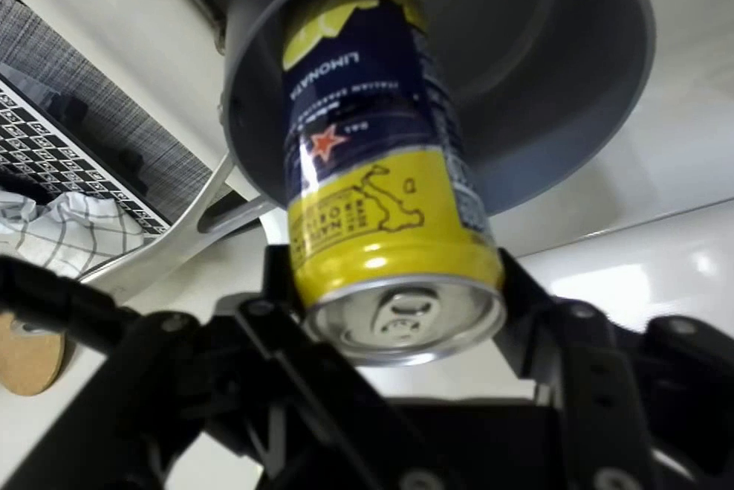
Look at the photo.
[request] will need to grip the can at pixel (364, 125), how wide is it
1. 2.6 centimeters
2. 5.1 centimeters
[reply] 2. 5.1 centimeters
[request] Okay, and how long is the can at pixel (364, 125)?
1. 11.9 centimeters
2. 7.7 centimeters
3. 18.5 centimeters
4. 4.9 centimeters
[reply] 1. 11.9 centimeters
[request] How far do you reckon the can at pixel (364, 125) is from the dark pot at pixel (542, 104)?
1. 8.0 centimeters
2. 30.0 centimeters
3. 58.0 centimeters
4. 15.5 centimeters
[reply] 4. 15.5 centimeters
